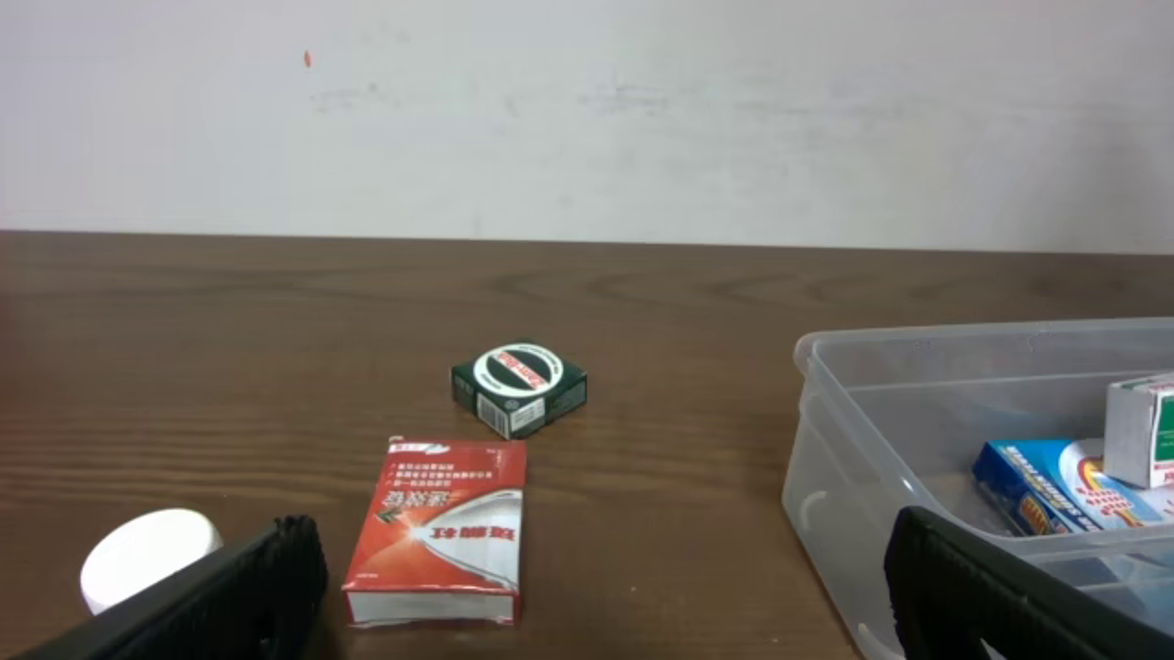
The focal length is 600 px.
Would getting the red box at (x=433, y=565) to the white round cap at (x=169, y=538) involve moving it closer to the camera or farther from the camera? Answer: closer
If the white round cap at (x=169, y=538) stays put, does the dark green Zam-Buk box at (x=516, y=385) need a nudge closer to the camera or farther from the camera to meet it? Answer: closer
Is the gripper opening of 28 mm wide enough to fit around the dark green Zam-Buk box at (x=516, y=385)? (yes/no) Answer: No.
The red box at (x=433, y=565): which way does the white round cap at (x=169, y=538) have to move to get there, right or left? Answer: right
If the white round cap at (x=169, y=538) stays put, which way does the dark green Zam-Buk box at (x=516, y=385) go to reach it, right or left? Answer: left
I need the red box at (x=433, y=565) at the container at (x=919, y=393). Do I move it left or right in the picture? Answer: right
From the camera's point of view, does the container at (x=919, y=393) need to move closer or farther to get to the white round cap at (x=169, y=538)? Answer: closer
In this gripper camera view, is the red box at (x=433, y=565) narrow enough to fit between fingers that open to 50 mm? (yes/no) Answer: No.
